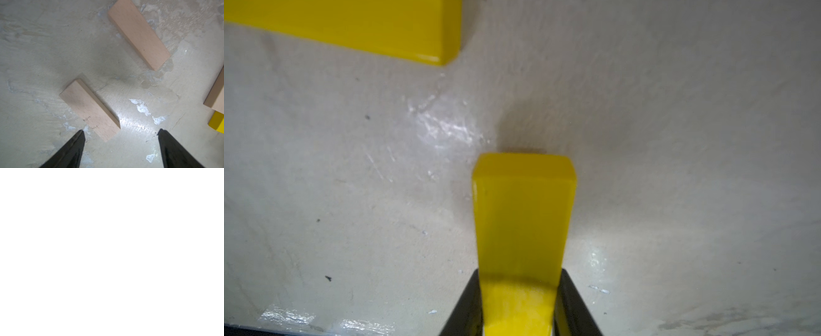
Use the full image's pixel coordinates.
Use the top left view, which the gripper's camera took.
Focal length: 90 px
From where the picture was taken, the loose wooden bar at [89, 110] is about 12.6 cm away.
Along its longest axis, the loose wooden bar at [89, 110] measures 8.9 cm.
